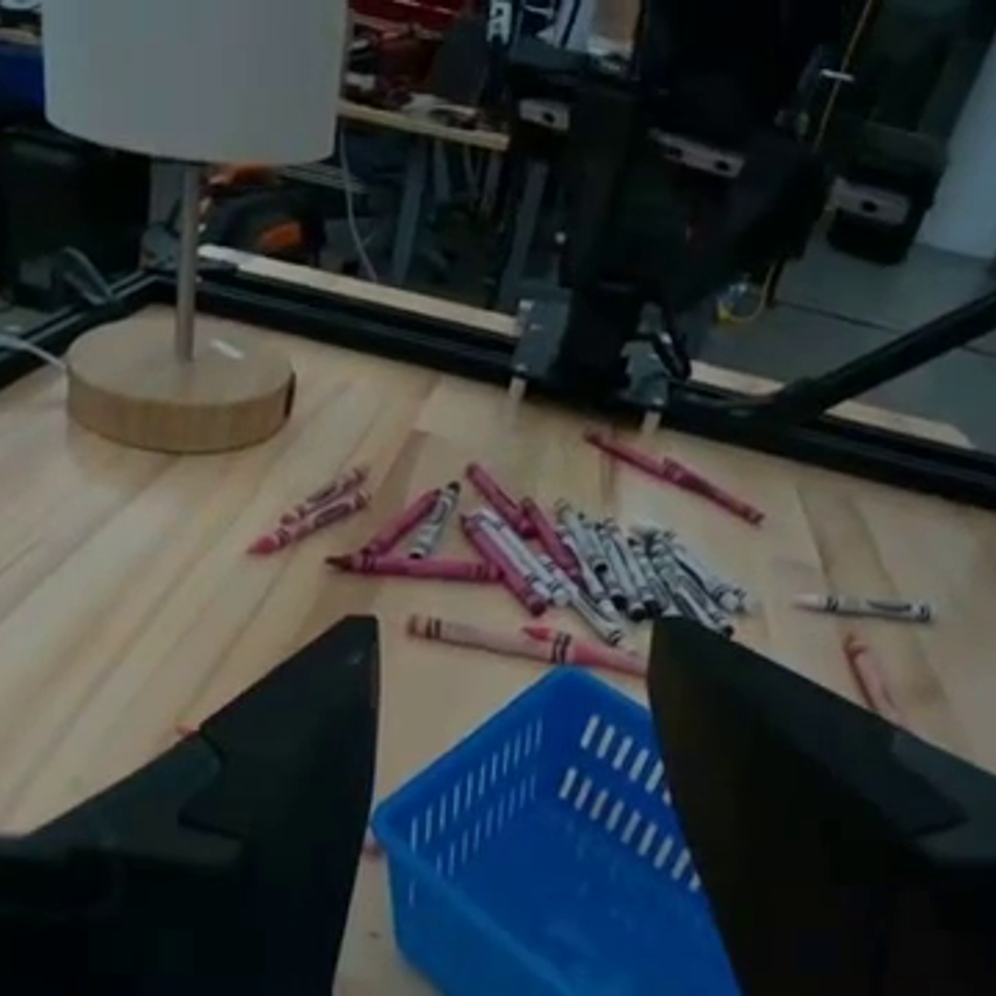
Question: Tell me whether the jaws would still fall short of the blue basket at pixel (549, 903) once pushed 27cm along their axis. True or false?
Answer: False

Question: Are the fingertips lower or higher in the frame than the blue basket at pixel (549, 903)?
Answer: The fingertips are higher in the frame.

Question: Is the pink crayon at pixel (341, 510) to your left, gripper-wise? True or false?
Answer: True

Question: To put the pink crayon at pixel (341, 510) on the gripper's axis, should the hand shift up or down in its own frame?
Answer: Move the gripper down.

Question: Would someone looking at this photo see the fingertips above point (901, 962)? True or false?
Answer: True.

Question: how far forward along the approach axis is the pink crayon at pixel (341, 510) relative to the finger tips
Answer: Something like 374mm.

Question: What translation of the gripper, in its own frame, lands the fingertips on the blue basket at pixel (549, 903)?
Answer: Go 24mm right, 178mm down and 146mm forward.

